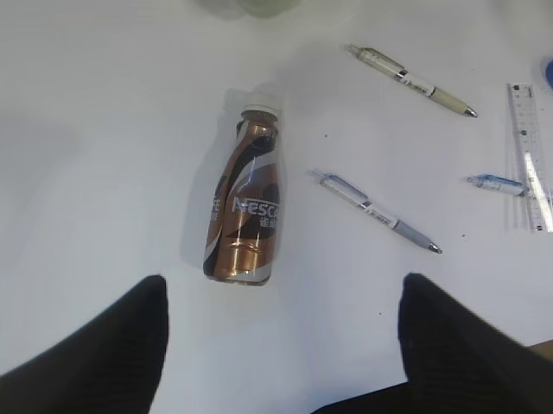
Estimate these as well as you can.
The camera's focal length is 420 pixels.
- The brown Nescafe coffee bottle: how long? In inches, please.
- Around 6.8 in long.
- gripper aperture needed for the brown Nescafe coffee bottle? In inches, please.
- 2.0 in or so.
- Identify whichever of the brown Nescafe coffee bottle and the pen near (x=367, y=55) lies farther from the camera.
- the pen
